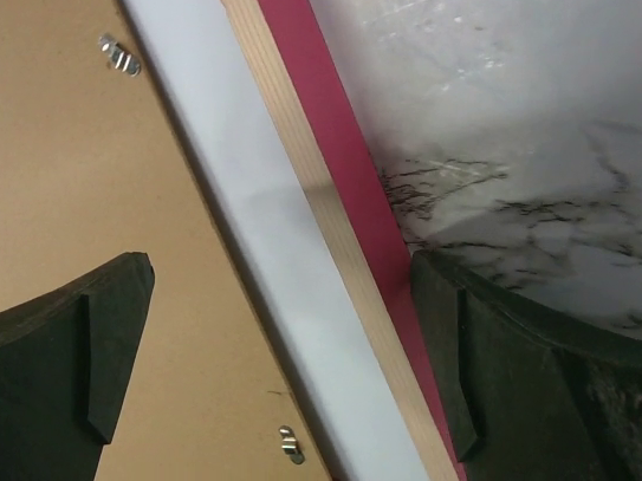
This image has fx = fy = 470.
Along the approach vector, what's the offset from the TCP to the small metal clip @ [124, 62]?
Approx. 8.9 cm
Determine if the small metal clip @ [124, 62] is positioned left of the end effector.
Yep
